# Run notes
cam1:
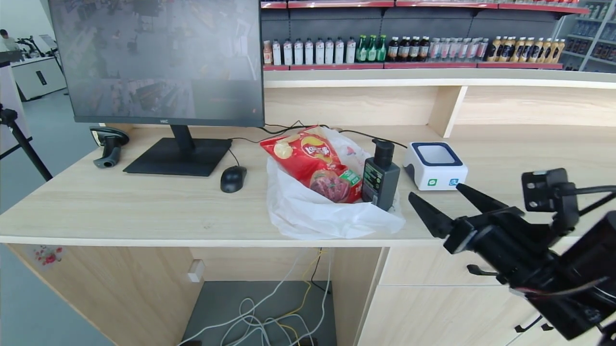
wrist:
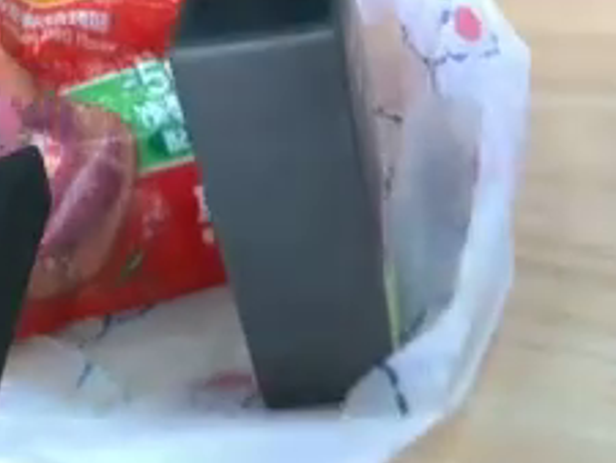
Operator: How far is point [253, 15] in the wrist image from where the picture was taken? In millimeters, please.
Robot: 180 millimetres
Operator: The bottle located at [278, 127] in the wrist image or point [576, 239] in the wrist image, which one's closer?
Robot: The bottle located at [278, 127] in the wrist image
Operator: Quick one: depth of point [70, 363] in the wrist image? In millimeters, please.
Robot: 255 millimetres
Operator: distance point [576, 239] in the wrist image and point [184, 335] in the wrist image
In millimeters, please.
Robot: 122 millimetres
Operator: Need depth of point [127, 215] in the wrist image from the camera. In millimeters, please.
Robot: 252 millimetres
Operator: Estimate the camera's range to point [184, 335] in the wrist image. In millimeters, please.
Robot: 258 millimetres
